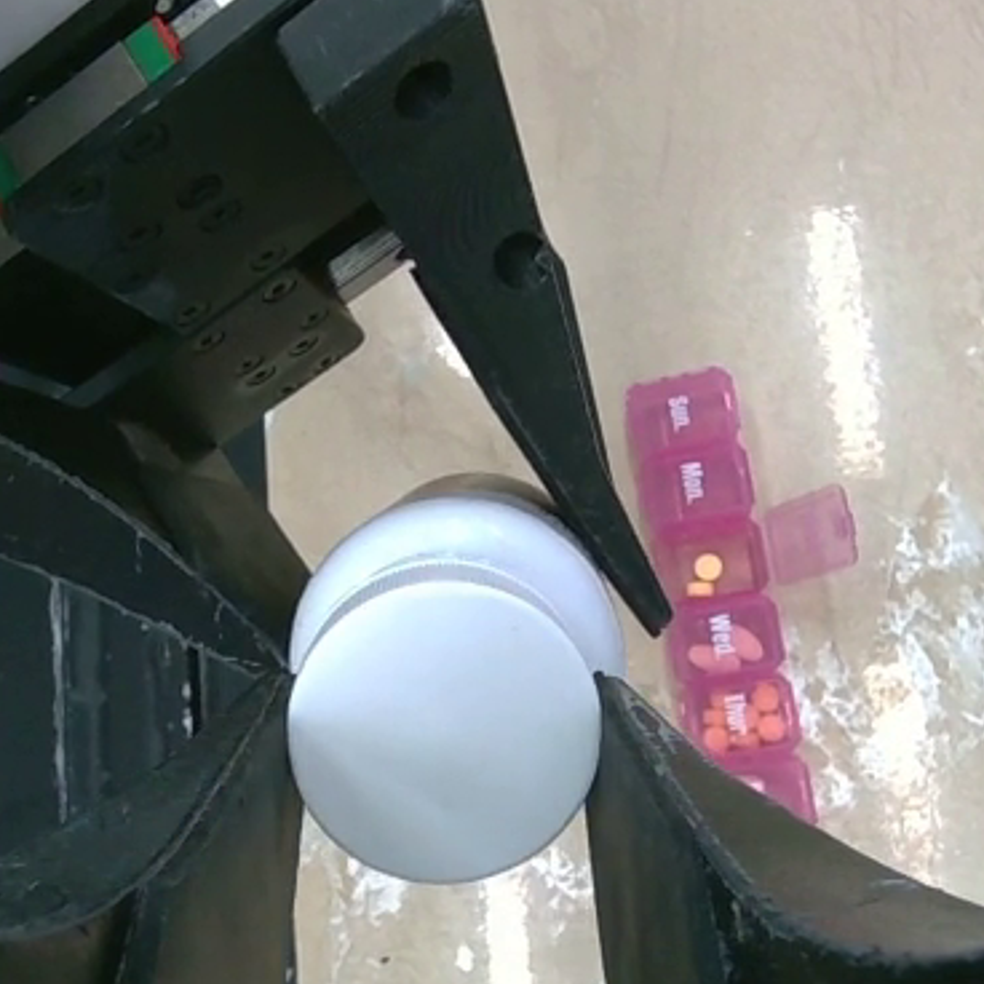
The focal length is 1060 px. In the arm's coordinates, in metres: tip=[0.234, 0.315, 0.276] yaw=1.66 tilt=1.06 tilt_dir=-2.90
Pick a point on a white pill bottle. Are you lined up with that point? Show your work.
White pill bottle: at (455, 629)
Spot straight below the gripper: (447, 699)
Gap right in the picture: about 0.007 m
Gap up in the picture: about 0.007 m
Picture right, in the arm's axes = (cos(yaw), sin(yaw)) = (cos(1.66), sin(1.66)) = (-0.089, 0.996)
Picture up, in the arm's axes = (-sin(yaw), cos(yaw)) = (-0.996, -0.089)
Move = gap right * picture right + gap up * picture up = 0.007 * (-0.089, 0.996) + 0.007 * (-0.996, -0.089) = (-0.008, 0.006) m
Goal = tip + move = (0.234, 0.315) + (-0.008, 0.006) = (0.226, 0.321) m
Length of the move = sqrt((-0.008)^2 + 0.006^2) = 0.010 m
Lined up (within 0.02 m)? 0.010 < 0.02, so yes
